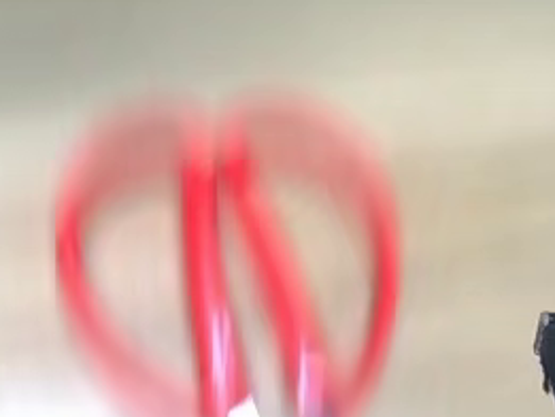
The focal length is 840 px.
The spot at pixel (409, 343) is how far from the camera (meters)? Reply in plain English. I'd say 0.225 meters.
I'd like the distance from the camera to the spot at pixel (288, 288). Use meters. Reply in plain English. Roughly 0.223 meters.
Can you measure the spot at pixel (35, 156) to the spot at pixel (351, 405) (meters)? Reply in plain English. ~0.106 meters
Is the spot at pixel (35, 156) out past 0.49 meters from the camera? Nope
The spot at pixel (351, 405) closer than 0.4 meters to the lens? Yep
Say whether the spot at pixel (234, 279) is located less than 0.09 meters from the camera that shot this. Nope
